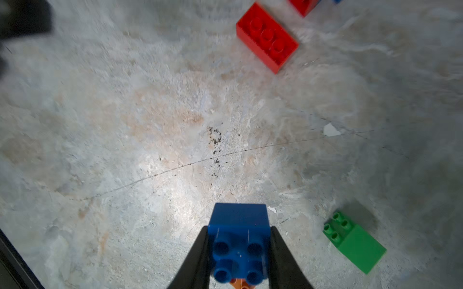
If the blue lego brick near (238, 229) is ranked as less distant from the camera than the green brick near (348, 236), is that ranking wrong or correct?
Correct

If a second camera were placed far out along the first camera's view direction, facing back at it, which object would it see as closer, the green brick near (348, 236) or the blue lego brick near (238, 229)?
The green brick

If this photo were printed on clear film and viewed from the front, would the green brick near (348, 236) be on the right or left of the blue lego brick near (238, 229)?
Right

With the photo rotated by one half turn, is the blue lego brick near (238, 229) to the left or right of the green brick near (348, 236)?
Right

